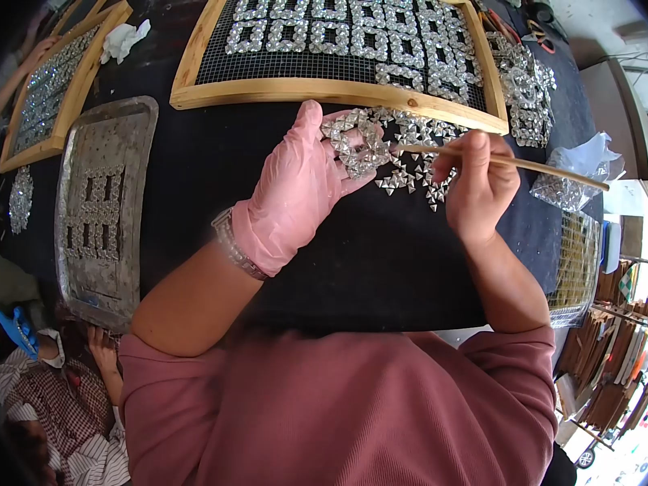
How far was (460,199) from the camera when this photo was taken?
0.181 metres

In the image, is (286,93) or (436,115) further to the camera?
(436,115)

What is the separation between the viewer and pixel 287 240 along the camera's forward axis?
0.196 metres

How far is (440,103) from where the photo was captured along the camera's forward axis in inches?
9.35

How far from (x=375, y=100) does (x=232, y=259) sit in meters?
0.224

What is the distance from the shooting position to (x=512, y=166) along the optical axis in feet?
0.489

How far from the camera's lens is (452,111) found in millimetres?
240

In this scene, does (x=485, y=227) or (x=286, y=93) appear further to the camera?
(x=286, y=93)

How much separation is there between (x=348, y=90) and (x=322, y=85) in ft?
0.093

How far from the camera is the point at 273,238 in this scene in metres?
0.184

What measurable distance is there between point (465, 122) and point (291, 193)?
0.799 ft

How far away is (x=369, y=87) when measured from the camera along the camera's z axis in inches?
9.06

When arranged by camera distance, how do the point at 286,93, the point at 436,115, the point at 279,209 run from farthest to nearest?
the point at 436,115 → the point at 286,93 → the point at 279,209

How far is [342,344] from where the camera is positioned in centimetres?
25.3

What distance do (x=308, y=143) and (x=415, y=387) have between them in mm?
224

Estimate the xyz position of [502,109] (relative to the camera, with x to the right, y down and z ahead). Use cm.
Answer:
(24.7, -19.1, 24.4)

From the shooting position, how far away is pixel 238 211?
0.602 ft

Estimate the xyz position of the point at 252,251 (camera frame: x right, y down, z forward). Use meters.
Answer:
(-0.053, 0.006, 0.180)

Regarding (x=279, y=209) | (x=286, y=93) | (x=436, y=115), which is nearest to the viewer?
(x=279, y=209)

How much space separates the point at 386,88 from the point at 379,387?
301 mm

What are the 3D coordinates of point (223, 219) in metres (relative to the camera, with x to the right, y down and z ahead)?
(-0.082, -0.019, 0.192)

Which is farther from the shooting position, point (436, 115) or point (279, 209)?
point (436, 115)

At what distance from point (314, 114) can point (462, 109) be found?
0.200m
